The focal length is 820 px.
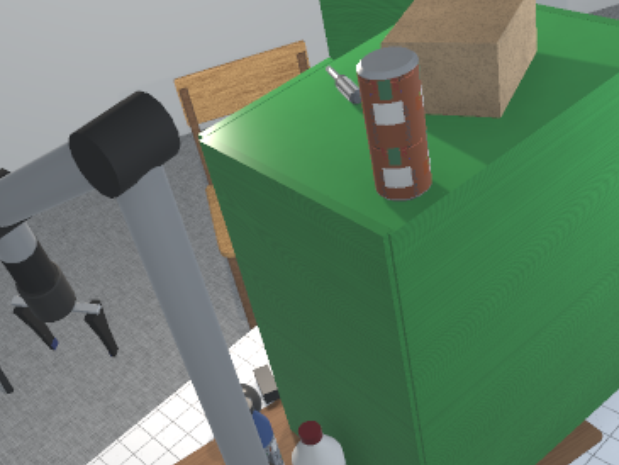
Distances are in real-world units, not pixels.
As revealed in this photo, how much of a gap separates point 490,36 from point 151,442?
829 millimetres

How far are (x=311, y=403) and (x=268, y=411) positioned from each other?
196mm

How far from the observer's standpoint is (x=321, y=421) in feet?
3.733

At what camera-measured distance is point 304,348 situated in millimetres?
1042

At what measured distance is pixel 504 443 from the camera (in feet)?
3.473

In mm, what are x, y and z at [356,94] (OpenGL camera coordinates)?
(52, 153, -936)

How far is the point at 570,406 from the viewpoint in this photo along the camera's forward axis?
114.1 cm

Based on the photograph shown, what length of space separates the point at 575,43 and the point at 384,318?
388mm

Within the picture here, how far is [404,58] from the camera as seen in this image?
71.7 cm

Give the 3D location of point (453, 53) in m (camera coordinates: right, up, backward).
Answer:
(0.141, 0.176, -0.842)

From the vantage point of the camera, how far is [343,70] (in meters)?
1.020

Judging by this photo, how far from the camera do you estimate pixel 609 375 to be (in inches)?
46.59

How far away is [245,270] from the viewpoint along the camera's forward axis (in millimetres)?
1060
